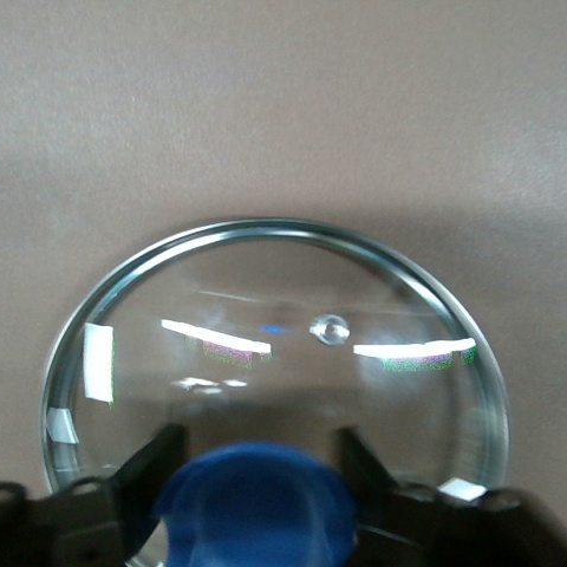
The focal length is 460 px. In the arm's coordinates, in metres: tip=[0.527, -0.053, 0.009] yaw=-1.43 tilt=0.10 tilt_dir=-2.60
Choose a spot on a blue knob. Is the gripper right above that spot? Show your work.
Blue knob: pixel (256, 502)
Where the gripper would land: (259, 461)
Error right in the picture ~ 0.001 m
Error up in the picture ~ 0.013 m (measured parallel to the ground, though from here the point appears below the landing spot)
Picture right, in the arm's axes = (cos(yaw), sin(yaw)) = (cos(-1.43), sin(-1.43)) = (0.140, -0.990)
Picture up, in the arm's axes = (-sin(yaw), cos(yaw)) = (0.990, 0.140)
Move = error right * picture right + error up * picture up = 0.001 * (0.140, -0.990) + 0.013 * (0.990, 0.140) = (0.013, 0.001) m
Target = tip + move = (0.527, -0.053) + (0.013, 0.001) = (0.540, -0.052) m
Distance to move = sqrt(0.013**2 + 0.001**2) = 0.013 m
Lined up (within 0.02 m)? 0.013 < 0.02, so yes
